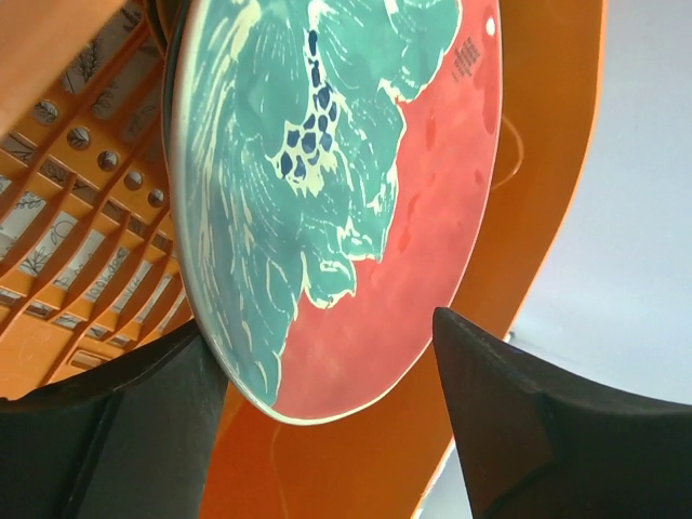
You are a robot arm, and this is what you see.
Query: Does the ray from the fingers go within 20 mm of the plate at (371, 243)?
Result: no
